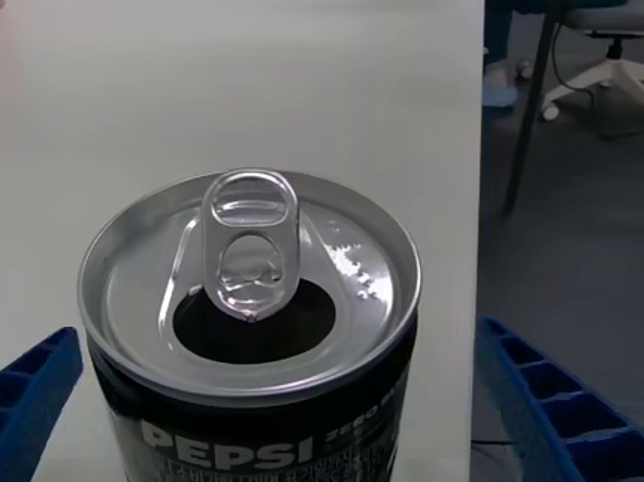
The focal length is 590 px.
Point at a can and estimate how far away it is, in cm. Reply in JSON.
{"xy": [254, 372], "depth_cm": 7.7}
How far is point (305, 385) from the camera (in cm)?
7.4
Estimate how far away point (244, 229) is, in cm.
9.4
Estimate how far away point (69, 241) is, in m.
0.261
